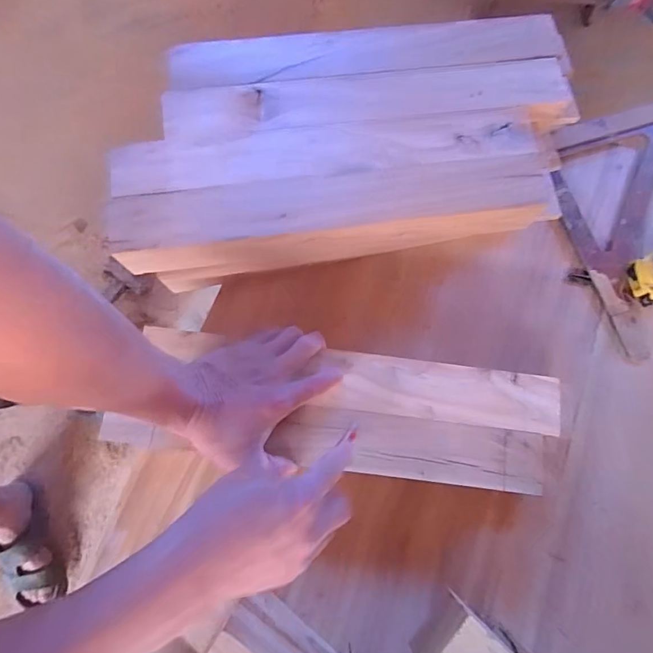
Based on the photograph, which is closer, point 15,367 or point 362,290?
point 15,367

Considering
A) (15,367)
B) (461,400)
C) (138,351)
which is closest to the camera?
(15,367)

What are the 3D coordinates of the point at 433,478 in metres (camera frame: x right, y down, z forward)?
(0.105, 0.147, 0.436)

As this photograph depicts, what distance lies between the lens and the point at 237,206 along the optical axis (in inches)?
17.30

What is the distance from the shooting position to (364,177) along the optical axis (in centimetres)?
44.9

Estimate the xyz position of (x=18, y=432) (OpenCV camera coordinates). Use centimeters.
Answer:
(-72.3, 24.8, 108.2)

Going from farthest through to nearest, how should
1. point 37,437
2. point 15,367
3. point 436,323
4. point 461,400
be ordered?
1. point 37,437
2. point 436,323
3. point 461,400
4. point 15,367

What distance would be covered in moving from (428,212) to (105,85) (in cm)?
137.7

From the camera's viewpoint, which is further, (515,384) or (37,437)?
(37,437)

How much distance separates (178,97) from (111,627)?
456 mm

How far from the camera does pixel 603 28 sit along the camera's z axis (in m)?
1.337

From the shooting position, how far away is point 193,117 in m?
0.458

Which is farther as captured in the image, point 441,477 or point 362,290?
point 362,290

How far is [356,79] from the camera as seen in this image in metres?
0.475

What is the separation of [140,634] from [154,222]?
1.080ft

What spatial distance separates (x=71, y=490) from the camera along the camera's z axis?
3.374 ft

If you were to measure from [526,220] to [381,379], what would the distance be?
0.234 m

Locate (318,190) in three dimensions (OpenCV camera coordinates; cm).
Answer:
(-0.7, -13.7, 44.5)

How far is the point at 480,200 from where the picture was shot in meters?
0.446

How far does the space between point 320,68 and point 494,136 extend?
0.200m

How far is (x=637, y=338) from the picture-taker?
522 mm

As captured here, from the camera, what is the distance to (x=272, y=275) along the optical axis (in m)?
0.540

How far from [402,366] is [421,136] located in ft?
0.790
